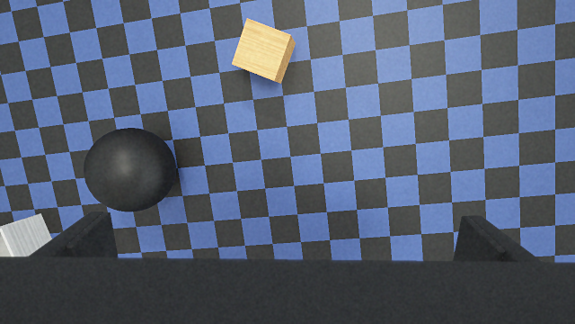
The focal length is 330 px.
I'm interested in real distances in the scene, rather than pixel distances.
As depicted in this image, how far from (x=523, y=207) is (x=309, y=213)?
0.150 meters

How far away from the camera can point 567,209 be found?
23.0 centimetres

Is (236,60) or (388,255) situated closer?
(236,60)

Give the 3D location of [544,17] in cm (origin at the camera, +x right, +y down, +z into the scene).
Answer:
(16.3, -9.2, 21.2)

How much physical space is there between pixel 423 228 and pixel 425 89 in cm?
9.9

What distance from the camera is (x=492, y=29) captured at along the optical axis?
217 mm

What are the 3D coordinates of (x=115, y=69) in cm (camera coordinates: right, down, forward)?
(-13.1, -7.0, 25.4)

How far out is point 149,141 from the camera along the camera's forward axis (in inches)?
8.67

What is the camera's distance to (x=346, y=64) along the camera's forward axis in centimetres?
23.2

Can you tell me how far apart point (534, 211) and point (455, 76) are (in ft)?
0.360

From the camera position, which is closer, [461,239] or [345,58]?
[461,239]

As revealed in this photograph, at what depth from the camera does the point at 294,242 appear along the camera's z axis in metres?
0.259

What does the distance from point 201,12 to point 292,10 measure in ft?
0.214

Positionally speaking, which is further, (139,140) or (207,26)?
(207,26)

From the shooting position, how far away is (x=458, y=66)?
0.732ft

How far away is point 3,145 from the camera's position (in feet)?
0.908

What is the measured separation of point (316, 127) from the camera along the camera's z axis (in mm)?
242

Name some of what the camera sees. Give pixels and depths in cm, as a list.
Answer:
- ball (129, 169): 20.7 cm
- block (263, 50): 20.9 cm
